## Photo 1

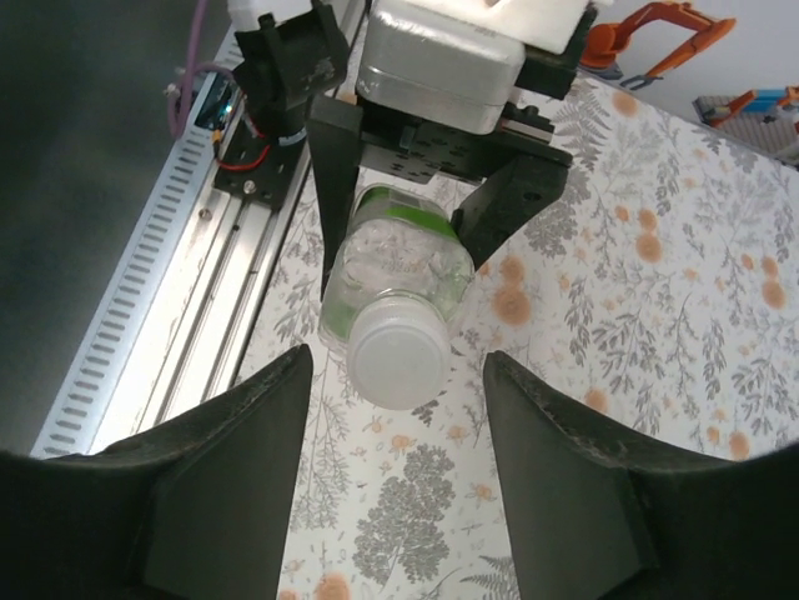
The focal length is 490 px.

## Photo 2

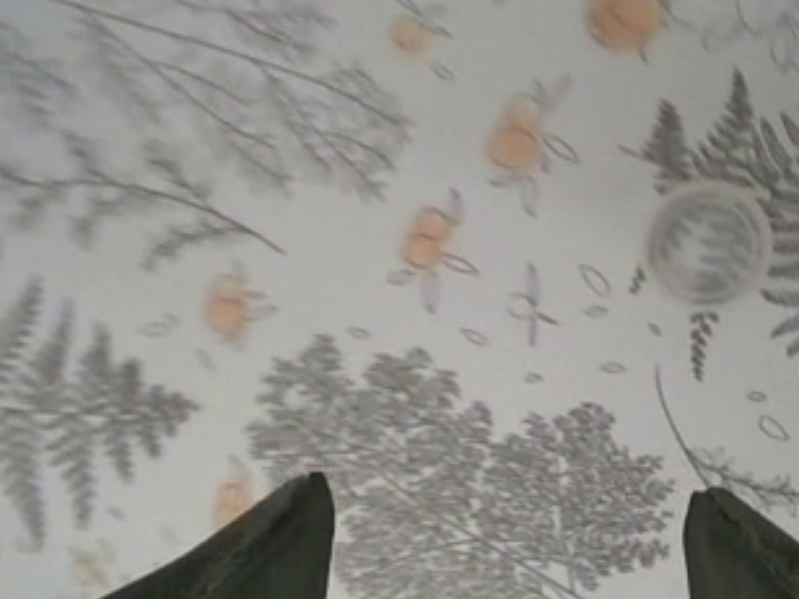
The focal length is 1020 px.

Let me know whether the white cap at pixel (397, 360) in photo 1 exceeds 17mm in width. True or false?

true

